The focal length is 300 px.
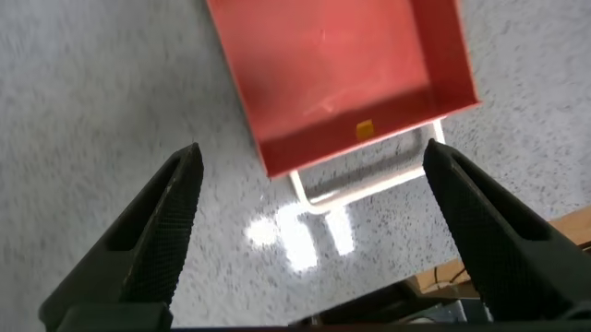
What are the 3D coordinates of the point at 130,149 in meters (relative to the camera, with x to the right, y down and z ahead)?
(-0.148, -0.014, 0.276)

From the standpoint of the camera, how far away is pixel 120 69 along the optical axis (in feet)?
0.879

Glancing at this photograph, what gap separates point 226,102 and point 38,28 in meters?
0.171

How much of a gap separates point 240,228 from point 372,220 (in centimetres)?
13.8

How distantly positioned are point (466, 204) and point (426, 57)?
251 millimetres

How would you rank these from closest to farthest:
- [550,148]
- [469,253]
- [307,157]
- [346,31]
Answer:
[469,253], [307,157], [346,31], [550,148]

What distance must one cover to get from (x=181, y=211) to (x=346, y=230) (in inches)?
9.35

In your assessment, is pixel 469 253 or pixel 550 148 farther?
pixel 550 148

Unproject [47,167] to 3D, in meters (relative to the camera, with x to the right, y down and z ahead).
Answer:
(-0.219, 0.002, 0.267)

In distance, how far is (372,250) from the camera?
1.051 feet

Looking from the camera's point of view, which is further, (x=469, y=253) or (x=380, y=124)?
(x=380, y=124)

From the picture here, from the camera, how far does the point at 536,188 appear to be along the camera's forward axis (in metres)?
0.342

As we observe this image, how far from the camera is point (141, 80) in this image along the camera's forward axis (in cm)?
27.1

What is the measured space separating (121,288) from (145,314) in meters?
0.012

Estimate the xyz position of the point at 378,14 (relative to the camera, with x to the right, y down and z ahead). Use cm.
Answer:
(8.8, -15.0, 29.6)

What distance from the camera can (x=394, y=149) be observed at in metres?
0.313

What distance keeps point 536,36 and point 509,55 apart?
0.039m

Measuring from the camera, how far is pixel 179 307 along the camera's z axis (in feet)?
0.971

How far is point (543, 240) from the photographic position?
0.077 m

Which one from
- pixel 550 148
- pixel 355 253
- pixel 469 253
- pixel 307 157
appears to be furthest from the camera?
pixel 550 148

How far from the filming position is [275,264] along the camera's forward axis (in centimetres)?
30.6

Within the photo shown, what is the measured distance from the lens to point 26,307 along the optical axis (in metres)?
0.275
